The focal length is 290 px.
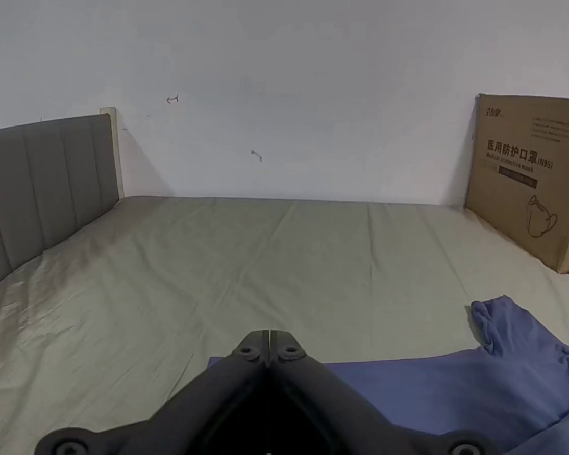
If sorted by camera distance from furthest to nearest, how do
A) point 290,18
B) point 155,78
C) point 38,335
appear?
point 155,78
point 290,18
point 38,335

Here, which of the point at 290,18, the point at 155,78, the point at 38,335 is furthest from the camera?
the point at 155,78

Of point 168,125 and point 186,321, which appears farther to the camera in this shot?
point 168,125

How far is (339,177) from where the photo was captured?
3.597 ft

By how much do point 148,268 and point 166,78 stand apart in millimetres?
764

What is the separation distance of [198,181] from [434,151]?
964 mm

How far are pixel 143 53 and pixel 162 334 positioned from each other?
1038 mm

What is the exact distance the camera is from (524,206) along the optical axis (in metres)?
0.755

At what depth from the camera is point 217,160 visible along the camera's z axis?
1075 millimetres

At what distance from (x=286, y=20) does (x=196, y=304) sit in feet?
3.189

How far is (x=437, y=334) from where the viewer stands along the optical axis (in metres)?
0.433

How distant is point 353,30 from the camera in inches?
34.42

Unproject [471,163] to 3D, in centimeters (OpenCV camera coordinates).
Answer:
(80.9, -26.2, 106.5)

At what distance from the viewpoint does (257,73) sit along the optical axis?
0.947 meters

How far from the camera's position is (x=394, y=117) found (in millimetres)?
1002

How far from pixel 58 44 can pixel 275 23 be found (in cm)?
99.0

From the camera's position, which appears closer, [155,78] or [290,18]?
[290,18]

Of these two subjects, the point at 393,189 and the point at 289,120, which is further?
the point at 393,189

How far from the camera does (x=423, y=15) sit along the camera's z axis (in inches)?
32.56

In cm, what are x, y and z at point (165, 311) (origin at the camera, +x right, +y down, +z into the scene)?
(-20.7, 15.1, 47.0)

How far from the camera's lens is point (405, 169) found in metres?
1.081

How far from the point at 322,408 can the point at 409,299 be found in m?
0.533

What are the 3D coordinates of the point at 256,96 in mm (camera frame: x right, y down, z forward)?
(-99, -477, 981)
